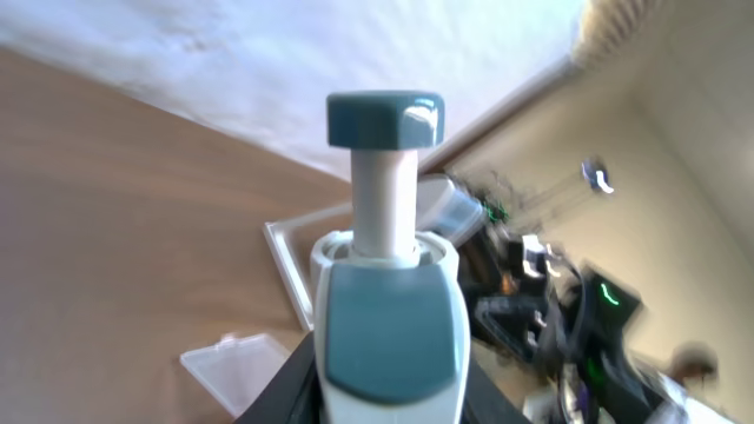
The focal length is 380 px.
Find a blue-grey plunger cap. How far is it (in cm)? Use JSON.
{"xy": [378, 119], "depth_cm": 6.7}
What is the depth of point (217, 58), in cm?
49.9
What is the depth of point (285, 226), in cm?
58.2
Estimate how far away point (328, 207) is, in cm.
82.9
